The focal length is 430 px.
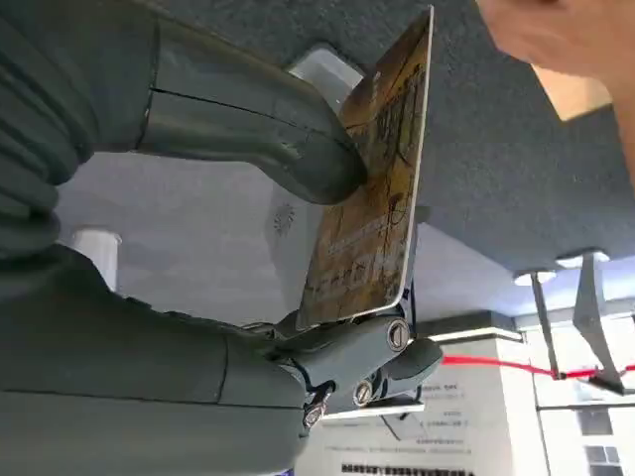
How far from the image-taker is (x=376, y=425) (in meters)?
4.699

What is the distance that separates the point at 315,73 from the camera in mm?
1308

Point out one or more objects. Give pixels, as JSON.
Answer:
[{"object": "thin yellow-brown printed card", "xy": [369, 188]}]

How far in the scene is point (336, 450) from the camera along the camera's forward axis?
15.805 ft

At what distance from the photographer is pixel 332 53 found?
1.319 meters

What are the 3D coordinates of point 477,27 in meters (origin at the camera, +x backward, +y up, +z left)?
(-1.243, 0.630, -0.479)

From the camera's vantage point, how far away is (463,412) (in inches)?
170.24

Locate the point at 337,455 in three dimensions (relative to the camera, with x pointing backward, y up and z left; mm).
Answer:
(-4800, -2458, -235)

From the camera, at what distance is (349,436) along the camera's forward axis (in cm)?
480.6

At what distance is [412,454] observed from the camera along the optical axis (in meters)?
4.430

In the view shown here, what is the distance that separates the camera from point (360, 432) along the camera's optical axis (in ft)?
15.593
